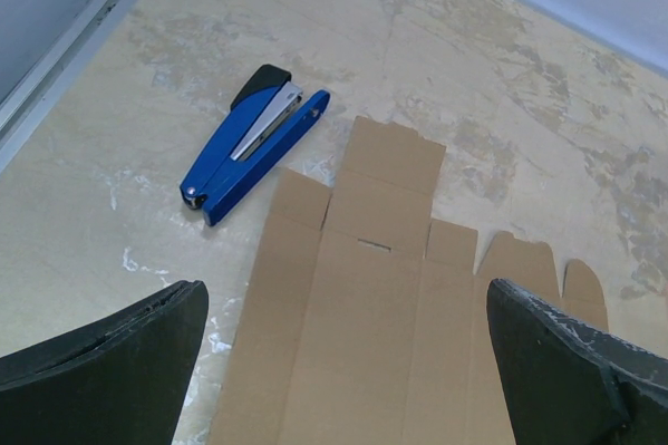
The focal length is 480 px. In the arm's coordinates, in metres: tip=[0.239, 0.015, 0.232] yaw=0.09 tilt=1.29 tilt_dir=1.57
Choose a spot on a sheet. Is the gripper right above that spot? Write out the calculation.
Sheet: at (380, 306)
Where the gripper would land: (264, 373)
Error right in the image: about 0.088 m
Error up in the image: about 0.055 m
Image right, in the arm's axes = (cos(yaw), sin(yaw)) = (cos(0.09), sin(0.09)) = (0.996, 0.090)
Image up, in the arm's axes = (-sin(yaw), cos(yaw)) = (-0.090, 0.996)
Move = error right * image right + error up * image up = 0.088 * (0.996, 0.090) + 0.055 * (-0.090, 0.996) = (0.083, 0.063) m
New position = tip + move = (0.239, 0.015) + (0.083, 0.063) = (0.322, 0.078) m
Distance to move = sqrt(0.083^2 + 0.063^2) = 0.104 m
Lined up (within 0.02 m)? 0.104 >= 0.02, so no
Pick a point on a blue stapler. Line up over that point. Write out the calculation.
Blue stapler: at (252, 144)
Where the gripper would land: (264, 373)
Error right in the image: about -0.028 m
Error up in the image: about 0.173 m
Image right, in the arm's axes = (cos(yaw), sin(yaw)) = (cos(0.09), sin(0.09)) = (0.996, 0.090)
Image up, in the arm's axes = (-sin(yaw), cos(yaw)) = (-0.090, 0.996)
Move = error right * image right + error up * image up = -0.028 * (0.996, 0.090) + 0.173 * (-0.090, 0.996) = (-0.043, 0.170) m
New position = tip + move = (0.239, 0.015) + (-0.043, 0.170) = (0.196, 0.185) m
Distance to move = sqrt((-0.043)^2 + 0.170^2) = 0.175 m
Already lined up (within 0.02 m)? 0.175 >= 0.02, so no
